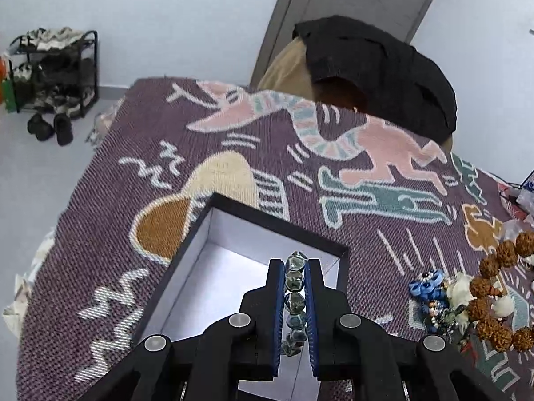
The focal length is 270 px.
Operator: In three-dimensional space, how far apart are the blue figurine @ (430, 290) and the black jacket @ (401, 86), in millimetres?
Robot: 541 mm
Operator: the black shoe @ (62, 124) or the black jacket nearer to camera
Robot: The black jacket
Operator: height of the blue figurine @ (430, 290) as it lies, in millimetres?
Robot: 36 mm
